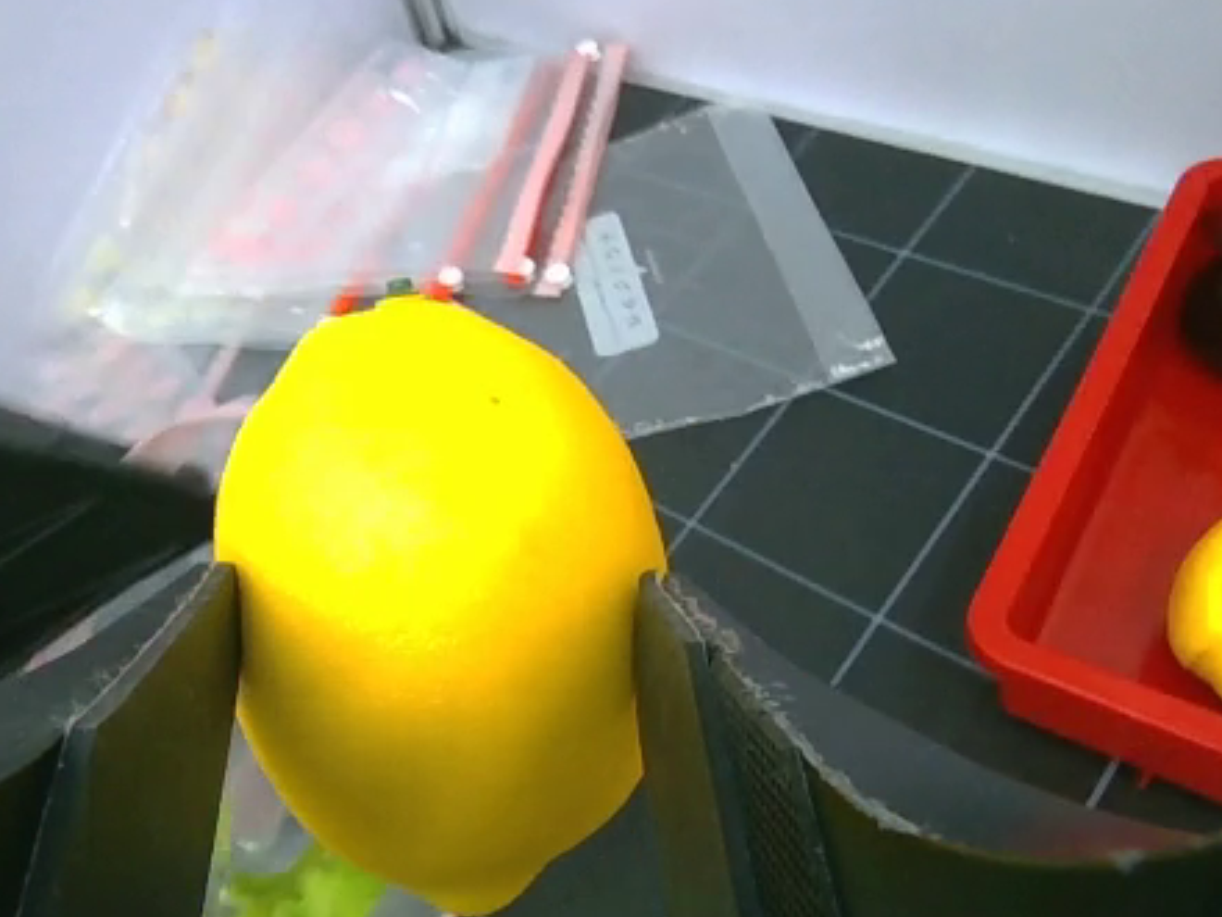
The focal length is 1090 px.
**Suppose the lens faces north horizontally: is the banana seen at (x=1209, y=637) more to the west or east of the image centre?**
east

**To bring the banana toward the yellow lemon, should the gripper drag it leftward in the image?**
yes

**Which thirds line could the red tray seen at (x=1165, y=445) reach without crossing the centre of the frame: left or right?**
right

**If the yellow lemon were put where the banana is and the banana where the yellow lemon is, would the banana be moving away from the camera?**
no

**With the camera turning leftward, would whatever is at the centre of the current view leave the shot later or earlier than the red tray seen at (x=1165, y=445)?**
later

